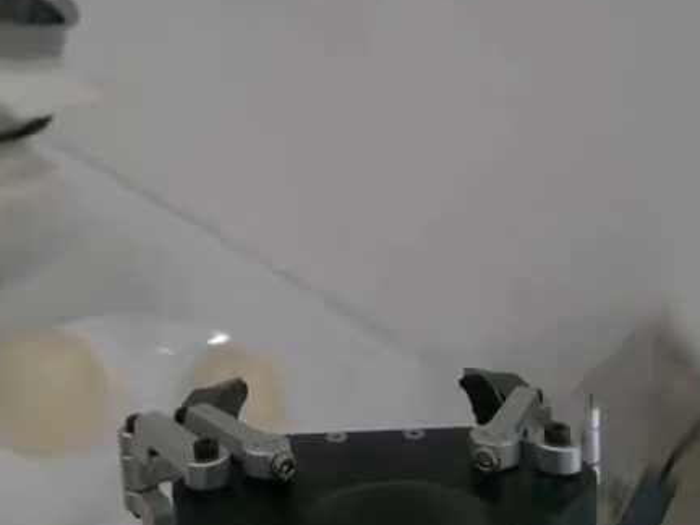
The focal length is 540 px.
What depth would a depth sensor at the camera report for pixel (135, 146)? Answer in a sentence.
The distance between the lens and pixel (135, 146) is 65.6 cm.

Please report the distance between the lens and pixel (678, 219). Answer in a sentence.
From the viewpoint of this photo, pixel (678, 219) is 59.7 cm away.

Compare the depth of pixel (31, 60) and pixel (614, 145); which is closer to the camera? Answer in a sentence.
Of pixel (31, 60) and pixel (614, 145), the one in front from the camera's view is pixel (31, 60).

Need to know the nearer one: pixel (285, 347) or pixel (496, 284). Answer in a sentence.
Comparing how far pixel (285, 347) and pixel (496, 284) are from the camera, the nearer is pixel (285, 347).

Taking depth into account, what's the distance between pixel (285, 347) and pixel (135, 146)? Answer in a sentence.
The distance of pixel (285, 347) from pixel (135, 146) is about 32.2 cm.

